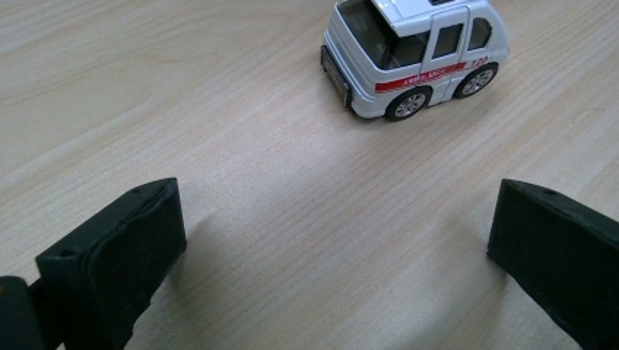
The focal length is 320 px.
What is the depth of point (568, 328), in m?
0.068
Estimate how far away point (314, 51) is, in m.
0.136
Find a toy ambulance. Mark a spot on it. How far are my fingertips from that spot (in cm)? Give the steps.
Where the fingertips would meet: pixel (336, 196), depth ~ 11.4 cm
Toy ambulance: pixel (413, 54), depth ~ 9.5 cm
Ahead = object depth - fingertip depth = 9.5 - 11.4 = -1.9 cm
Right of the fingertips ~ 2.2 cm
Down from the fingertips ~ -4.4 cm
Straight-line distance = sqrt(ahead**2 + right**2 + down**2) = sqrt((-1.9)**2 + 2.2**2 + (-4.4)**2) = 5.3 cm
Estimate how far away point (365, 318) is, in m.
0.092
